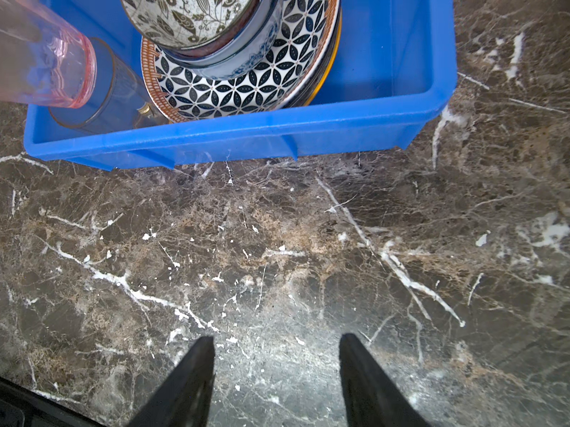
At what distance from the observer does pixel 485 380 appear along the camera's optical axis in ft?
0.645

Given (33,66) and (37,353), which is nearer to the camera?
(33,66)

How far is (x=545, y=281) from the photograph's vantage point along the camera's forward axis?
19.3cm

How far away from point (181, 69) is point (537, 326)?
0.391 m

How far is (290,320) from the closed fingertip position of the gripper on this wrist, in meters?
0.154

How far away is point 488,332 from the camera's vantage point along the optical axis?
19.9 centimetres

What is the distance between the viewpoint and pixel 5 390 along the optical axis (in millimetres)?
330

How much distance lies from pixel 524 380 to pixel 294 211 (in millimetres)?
221

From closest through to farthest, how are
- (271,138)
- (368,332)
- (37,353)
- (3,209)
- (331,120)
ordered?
(331,120)
(271,138)
(368,332)
(37,353)
(3,209)

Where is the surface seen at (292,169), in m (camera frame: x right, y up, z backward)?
(0.007, 0.044, -0.255)

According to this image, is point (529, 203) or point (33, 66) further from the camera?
point (529, 203)

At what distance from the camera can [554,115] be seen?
0.202 meters

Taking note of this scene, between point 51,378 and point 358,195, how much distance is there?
0.457 meters

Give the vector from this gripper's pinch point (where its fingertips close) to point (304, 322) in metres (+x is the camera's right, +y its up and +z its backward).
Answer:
(0.022, -0.050, -0.142)

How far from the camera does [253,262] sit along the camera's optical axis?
0.839 ft

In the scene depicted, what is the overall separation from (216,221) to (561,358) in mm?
313

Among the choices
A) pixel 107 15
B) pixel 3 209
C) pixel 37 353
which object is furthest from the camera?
pixel 3 209

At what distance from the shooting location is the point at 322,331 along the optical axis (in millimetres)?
231

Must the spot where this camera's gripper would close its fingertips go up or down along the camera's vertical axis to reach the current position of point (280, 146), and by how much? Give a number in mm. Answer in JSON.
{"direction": "up", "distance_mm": 106}

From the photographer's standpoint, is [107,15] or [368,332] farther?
[107,15]

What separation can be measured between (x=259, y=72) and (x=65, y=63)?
155 mm

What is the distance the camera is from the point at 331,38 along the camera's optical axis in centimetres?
19.4

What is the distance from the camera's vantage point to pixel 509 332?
19.6cm

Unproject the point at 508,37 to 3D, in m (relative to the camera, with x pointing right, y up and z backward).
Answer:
(0.196, 0.145, -0.215)

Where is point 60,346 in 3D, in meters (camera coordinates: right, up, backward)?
(-0.306, -0.168, -0.316)

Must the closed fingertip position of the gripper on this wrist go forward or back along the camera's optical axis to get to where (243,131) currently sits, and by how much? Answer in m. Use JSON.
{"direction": "forward", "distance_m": 0.071}

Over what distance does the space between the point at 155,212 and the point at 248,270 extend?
0.465 ft
